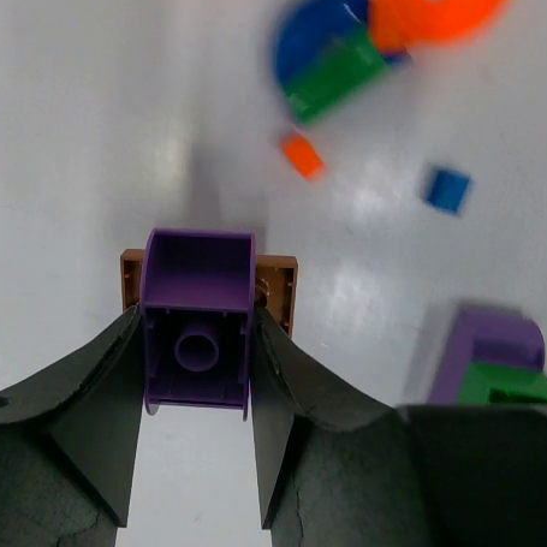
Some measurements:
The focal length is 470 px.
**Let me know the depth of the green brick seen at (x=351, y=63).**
About 15.6 cm.

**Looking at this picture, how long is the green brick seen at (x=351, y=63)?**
About 3.3 cm.

